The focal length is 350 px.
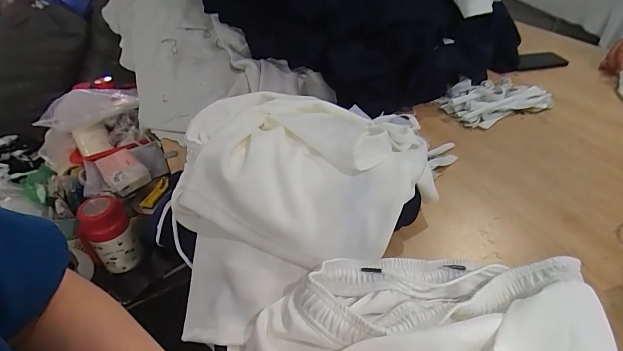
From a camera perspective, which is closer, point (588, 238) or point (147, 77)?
point (588, 238)

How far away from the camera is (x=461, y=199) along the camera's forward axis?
0.57 m

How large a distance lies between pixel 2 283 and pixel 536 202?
2.107 feet

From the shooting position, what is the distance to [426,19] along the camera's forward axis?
673mm

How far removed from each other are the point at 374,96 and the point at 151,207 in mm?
658

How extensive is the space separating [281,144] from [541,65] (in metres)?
0.81

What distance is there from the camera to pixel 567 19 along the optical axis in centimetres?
158.2

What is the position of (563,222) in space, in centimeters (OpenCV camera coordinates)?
(37.4, 7.0, 52.5)

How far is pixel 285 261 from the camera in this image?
442 mm

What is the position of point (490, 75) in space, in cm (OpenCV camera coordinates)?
(43.5, -24.2, 86.0)

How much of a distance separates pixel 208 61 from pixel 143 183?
15.87 inches

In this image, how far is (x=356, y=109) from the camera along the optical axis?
0.55 metres

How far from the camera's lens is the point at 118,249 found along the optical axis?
33.85 inches

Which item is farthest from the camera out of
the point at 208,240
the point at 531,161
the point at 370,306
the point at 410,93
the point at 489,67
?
the point at 489,67

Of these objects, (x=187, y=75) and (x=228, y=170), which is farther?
(x=187, y=75)

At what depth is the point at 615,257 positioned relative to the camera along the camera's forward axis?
47.9 centimetres

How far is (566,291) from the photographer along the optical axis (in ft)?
1.20

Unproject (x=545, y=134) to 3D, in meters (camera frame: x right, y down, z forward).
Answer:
(0.459, -0.081, 0.694)

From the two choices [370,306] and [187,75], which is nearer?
[370,306]

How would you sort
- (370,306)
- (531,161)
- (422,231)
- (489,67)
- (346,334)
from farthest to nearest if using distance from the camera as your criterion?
(489,67) → (531,161) → (422,231) → (370,306) → (346,334)

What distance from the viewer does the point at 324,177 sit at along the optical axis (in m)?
0.44

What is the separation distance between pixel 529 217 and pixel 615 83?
1.802ft

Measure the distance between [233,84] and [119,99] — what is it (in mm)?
582
